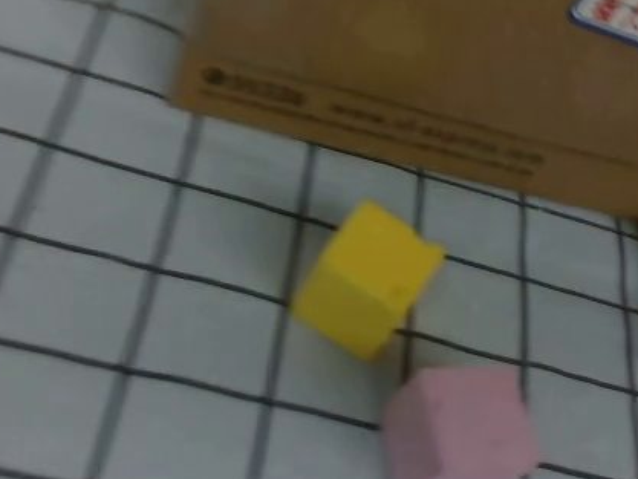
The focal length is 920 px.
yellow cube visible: Yes
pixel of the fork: Fork not found
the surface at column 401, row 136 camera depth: 380 mm
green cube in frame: No
